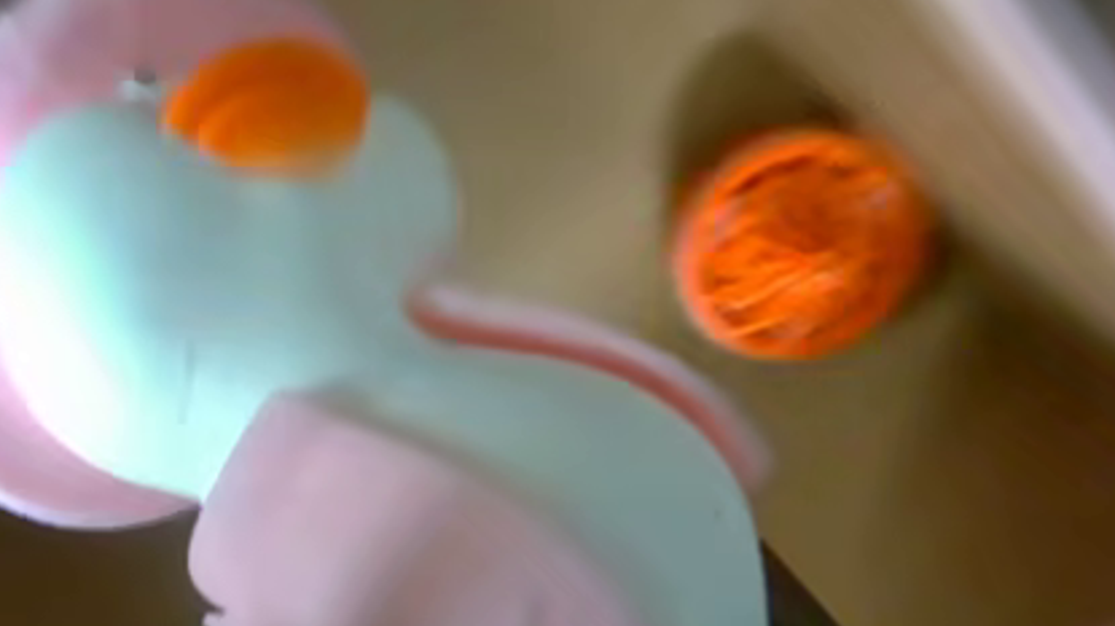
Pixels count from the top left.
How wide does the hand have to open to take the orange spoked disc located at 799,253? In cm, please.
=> 5.3 cm.
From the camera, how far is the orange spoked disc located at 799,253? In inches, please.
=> 7.3 in.
